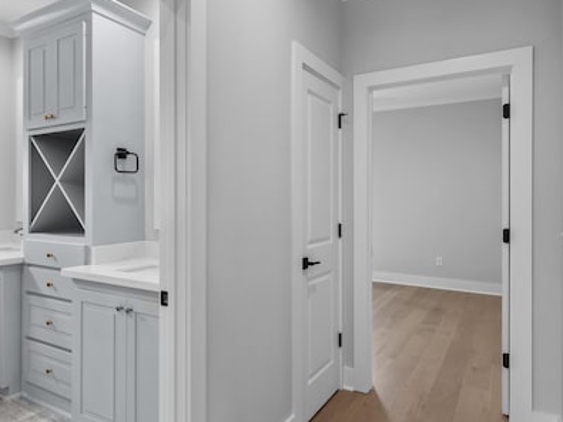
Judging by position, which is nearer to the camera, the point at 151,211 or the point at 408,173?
the point at 151,211

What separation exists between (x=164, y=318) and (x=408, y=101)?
577 cm

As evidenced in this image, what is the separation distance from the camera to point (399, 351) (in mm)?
3802

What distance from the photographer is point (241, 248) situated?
6.13 ft

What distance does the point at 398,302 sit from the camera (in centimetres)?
554

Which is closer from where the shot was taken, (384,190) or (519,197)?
(519,197)

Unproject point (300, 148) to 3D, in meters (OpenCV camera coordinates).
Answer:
(0.10, -0.35, 2.38)

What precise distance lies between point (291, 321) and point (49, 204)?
192cm

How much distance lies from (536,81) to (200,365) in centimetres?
234

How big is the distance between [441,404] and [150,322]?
6.53 ft

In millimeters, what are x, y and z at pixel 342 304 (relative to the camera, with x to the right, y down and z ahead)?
(414, 648, 2971)

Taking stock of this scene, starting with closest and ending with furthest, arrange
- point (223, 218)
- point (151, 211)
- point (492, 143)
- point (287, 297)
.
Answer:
point (223, 218), point (287, 297), point (151, 211), point (492, 143)

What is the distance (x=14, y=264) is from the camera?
2665mm

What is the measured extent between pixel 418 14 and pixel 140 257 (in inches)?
95.3

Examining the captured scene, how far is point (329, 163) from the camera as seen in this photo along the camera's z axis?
9.26ft

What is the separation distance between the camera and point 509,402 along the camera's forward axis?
8.52 feet

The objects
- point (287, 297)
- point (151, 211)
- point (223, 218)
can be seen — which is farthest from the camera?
point (151, 211)

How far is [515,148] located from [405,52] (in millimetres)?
913

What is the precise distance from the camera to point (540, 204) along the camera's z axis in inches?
96.7

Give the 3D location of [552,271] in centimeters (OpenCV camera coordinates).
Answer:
(147, 33, 243)

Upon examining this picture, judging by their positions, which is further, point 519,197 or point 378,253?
point 378,253

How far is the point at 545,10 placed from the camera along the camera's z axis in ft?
8.03

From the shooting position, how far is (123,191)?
8.77 feet
